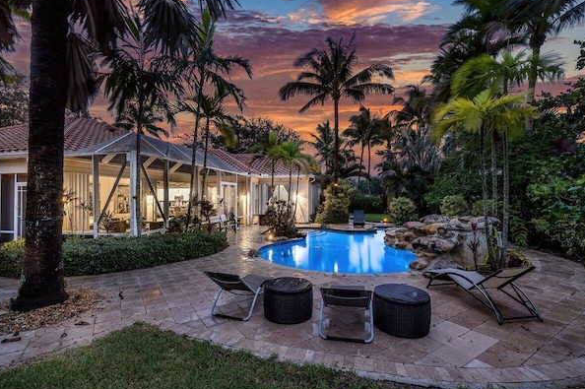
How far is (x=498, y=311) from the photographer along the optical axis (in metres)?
4.63

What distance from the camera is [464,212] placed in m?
11.8

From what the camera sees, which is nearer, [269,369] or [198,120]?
[269,369]

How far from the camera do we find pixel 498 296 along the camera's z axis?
5.32 metres

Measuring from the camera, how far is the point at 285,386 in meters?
2.80

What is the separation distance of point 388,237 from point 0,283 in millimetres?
12544

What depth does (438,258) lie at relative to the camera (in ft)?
25.2

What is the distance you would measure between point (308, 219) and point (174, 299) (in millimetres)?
15256

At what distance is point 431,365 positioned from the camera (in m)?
3.20

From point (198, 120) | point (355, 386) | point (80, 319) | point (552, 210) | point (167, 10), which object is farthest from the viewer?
point (198, 120)

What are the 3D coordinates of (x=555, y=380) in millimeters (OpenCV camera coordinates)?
(2710, 1916, 2934)

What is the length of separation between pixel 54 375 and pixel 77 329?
4.60 ft

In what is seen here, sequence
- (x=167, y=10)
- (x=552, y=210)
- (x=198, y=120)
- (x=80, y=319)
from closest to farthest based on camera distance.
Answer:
(x=552, y=210) → (x=80, y=319) → (x=167, y=10) → (x=198, y=120)

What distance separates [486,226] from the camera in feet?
20.8

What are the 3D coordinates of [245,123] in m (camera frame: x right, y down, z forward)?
(-5.67, -8.57, 34.58)

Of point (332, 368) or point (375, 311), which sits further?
point (375, 311)

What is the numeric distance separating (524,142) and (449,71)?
652cm

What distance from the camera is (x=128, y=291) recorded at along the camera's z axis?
5.81m

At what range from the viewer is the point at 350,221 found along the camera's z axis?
20.8 m

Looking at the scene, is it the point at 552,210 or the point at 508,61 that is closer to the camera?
the point at 552,210

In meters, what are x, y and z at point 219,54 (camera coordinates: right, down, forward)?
(-2.52, -4.79, 9.80)

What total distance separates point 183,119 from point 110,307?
8048mm

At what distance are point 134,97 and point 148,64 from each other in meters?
1.06
